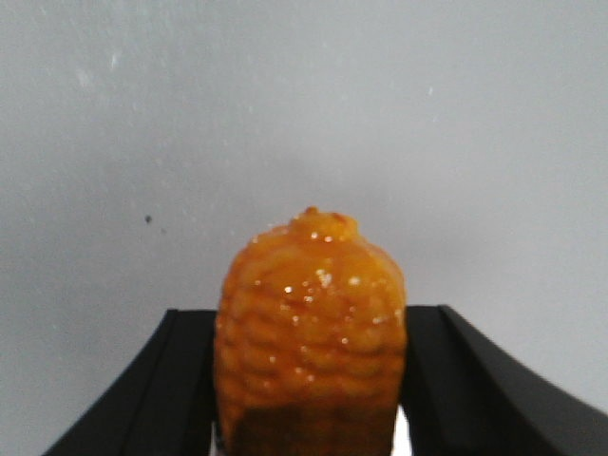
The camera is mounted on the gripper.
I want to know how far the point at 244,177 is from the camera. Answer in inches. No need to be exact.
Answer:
6 inches
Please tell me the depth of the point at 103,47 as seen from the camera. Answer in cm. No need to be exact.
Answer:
15 centimeters
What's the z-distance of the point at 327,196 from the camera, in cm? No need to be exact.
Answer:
15 centimeters
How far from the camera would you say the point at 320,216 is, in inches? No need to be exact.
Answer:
4 inches
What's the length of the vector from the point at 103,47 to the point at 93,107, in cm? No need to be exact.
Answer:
2 centimeters
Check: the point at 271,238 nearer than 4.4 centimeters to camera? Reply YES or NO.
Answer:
NO
